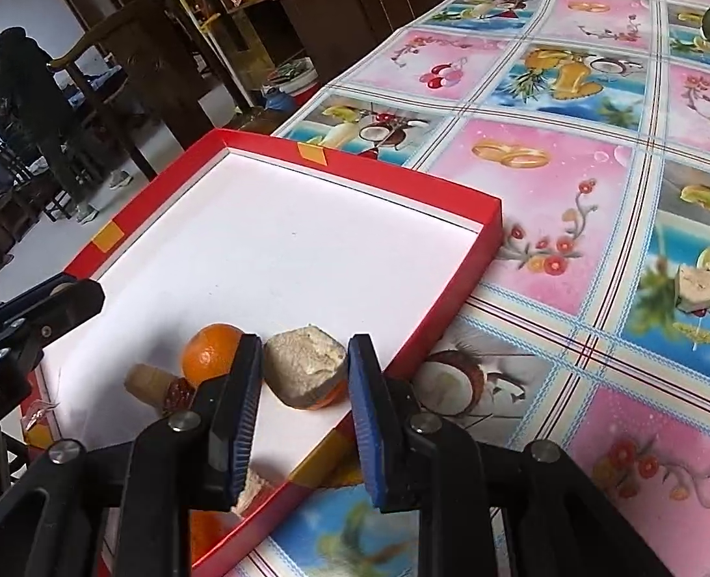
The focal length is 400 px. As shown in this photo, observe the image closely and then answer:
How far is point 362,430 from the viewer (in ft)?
0.295

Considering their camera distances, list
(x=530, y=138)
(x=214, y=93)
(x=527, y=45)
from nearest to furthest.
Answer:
(x=530, y=138) → (x=527, y=45) → (x=214, y=93)

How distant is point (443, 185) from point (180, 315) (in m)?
0.166

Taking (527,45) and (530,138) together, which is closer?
(530,138)

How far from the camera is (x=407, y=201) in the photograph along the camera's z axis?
0.218 m

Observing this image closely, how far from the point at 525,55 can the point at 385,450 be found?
1.163 ft

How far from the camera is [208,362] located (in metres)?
0.161

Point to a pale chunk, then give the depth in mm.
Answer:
(304, 363), 114 mm

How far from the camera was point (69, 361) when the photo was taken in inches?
9.17

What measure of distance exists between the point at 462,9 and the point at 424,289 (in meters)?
0.409

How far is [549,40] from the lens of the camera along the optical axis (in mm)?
296

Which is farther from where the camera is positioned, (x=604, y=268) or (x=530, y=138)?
(x=530, y=138)

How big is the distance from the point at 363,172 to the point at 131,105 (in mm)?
4044

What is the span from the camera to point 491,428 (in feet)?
0.464

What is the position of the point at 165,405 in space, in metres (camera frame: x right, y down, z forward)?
(-0.090, 0.059, 0.173)

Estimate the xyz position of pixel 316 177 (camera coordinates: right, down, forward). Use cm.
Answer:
(-2.5, -7.5, 26.3)

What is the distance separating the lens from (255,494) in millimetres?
140

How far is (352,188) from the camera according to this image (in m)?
0.244
